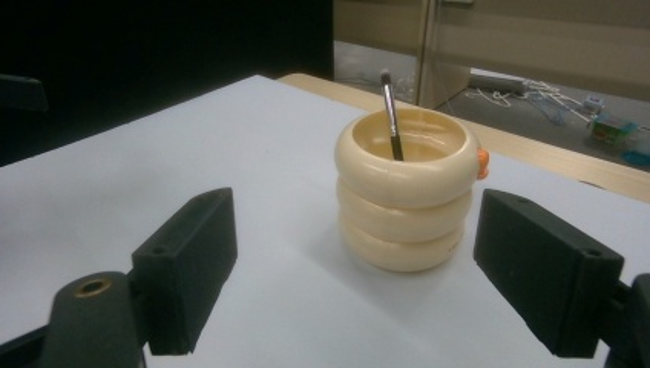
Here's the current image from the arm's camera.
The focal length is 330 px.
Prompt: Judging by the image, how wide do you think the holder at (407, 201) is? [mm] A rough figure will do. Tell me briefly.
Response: roughly 95 mm

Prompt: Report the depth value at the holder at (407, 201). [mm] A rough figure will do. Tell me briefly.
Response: Roughly 207 mm.

